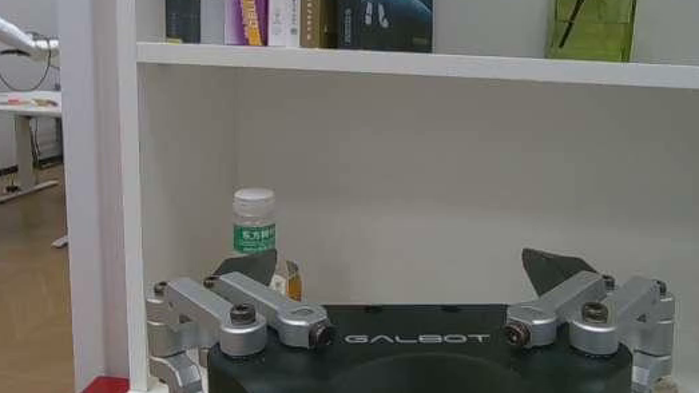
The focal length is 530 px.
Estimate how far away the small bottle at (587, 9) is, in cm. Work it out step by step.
Real span ≈ 8.7 cm
Opposite edges: (554, 6), (634, 15)
Span in the image = √((634 - 554)² + (15 - 6)²) = 81 px
Depth = focal length × real span / span in the image = 530 × 8.7 / 81 = 56.9 cm
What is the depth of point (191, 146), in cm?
55.9
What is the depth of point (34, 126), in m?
4.002
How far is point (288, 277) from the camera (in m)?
0.555
